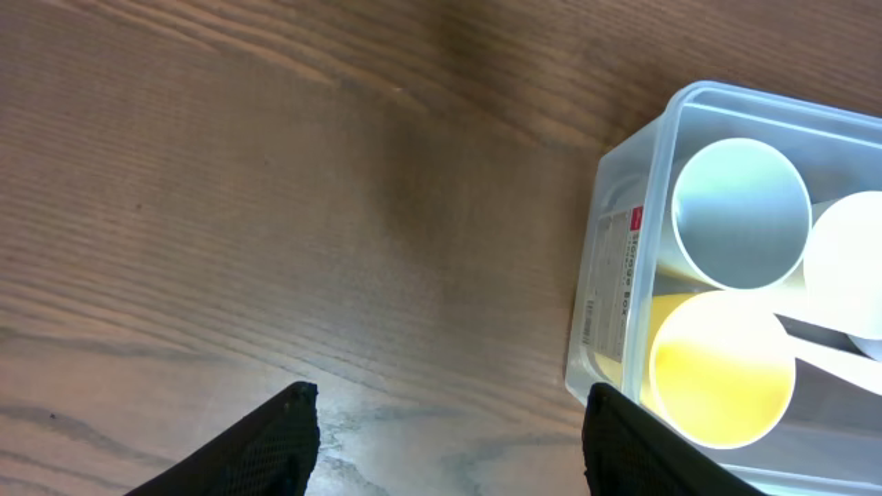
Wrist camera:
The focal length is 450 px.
**Teleop check — nudging the hand 9 cm forward, would it still be short of the container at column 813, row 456? Answer in JSON.**
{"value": true}

**What is the depth value of the yellow cup? Answer in cm. Answer in JSON.**
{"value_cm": 22.7}

**The container: how far above or below the gripper axis, as the wrist camera sees it? Answer in cm. Answer in JSON. Use signs: + is down.**
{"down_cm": 19.7}

**Can you confirm the yellow cup lies to the right of the end effector? Answer in JSON.**
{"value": true}

**What lateral offset separates the container from the gripper's fingertips? Answer in cm. Answer in JSON. Count right as positive.**
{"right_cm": 26.2}

